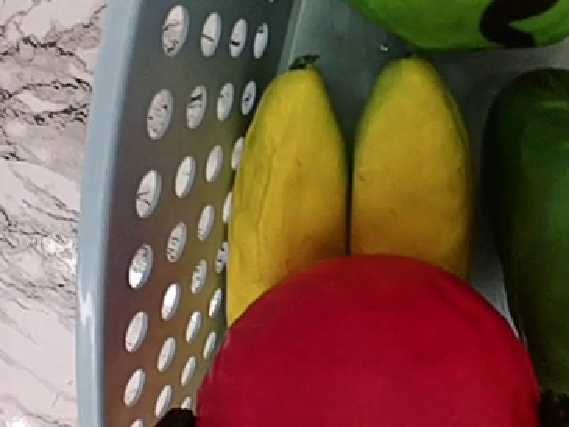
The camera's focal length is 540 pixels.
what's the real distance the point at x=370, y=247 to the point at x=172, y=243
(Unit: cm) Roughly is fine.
It's about 4 cm.
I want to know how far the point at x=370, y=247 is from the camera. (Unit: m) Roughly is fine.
Maybe 0.12 m.
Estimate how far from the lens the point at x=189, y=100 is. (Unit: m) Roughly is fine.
I'd say 0.10 m.
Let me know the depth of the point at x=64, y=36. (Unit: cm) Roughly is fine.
Approximately 17 cm.
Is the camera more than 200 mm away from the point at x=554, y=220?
No.
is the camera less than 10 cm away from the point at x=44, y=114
No.
